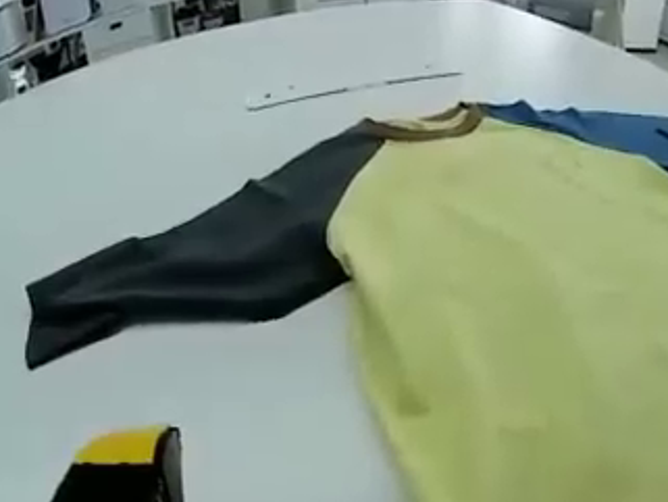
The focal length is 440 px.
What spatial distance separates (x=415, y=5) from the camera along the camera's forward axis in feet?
3.216

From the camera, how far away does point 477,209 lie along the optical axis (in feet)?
1.023

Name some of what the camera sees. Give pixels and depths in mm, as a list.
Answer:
- shirt (575, 321): 227 mm

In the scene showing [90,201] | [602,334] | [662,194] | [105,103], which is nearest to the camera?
[602,334]

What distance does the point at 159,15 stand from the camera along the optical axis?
2051mm

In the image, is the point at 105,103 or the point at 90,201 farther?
the point at 105,103

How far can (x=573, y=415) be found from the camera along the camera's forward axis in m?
0.184

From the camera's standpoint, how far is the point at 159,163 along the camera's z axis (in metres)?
0.431

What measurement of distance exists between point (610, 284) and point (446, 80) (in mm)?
390

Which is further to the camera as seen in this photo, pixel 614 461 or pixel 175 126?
pixel 175 126

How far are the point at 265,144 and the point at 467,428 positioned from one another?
0.337 m

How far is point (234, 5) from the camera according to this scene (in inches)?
170.89

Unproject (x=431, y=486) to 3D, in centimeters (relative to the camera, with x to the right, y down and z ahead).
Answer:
(3.9, 10.6, 17.3)

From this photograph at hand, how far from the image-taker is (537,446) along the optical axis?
17.6 centimetres

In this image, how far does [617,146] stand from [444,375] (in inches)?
13.37

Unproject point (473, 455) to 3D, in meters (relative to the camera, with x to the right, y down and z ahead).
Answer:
(0.061, 0.095, 0.180)

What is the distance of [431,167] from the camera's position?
1.188ft

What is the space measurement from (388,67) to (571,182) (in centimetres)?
35.3
